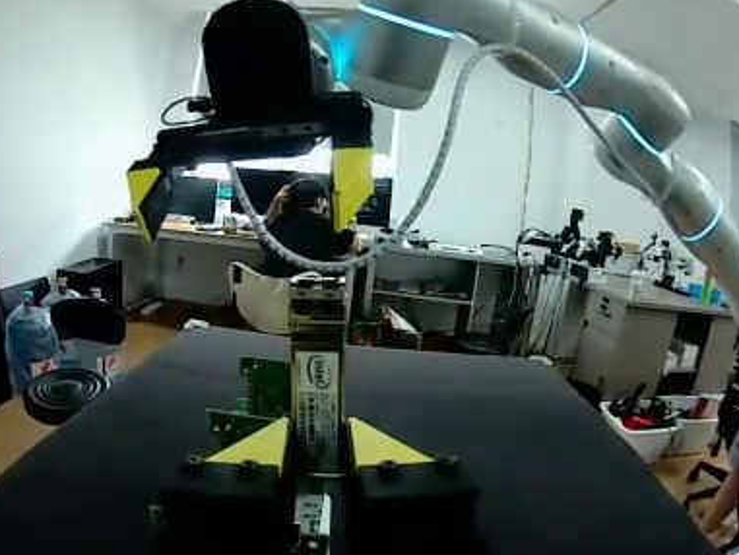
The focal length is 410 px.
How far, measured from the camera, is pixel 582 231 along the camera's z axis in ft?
9.770

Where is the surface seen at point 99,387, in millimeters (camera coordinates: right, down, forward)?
(-829, 353, 1039)

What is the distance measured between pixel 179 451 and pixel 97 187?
2.666 m

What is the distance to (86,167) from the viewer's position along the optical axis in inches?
83.98

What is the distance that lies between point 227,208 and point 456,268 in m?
1.797

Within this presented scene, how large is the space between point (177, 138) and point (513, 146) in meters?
3.109

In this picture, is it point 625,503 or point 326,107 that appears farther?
point 625,503

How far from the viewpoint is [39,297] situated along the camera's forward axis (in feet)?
5.644

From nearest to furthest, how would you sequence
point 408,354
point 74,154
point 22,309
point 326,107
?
point 326,107, point 408,354, point 22,309, point 74,154

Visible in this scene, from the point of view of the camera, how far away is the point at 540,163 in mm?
2936

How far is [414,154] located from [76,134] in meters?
2.371

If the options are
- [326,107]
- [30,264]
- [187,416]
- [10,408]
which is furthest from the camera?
[30,264]

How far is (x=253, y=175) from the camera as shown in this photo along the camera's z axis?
9.196 ft

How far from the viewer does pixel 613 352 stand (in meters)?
1.713

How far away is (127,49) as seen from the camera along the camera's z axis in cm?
224.2

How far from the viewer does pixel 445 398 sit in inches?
22.05

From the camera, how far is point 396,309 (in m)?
2.961

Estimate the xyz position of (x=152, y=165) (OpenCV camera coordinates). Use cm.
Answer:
(-11.5, -6.0, 19.0)

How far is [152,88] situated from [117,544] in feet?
11.142

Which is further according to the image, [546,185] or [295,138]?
[546,185]

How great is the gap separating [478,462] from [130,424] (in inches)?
15.24

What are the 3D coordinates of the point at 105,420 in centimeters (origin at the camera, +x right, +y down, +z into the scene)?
(-29.0, 16.4, 36.8)

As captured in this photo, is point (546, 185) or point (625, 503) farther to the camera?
point (546, 185)
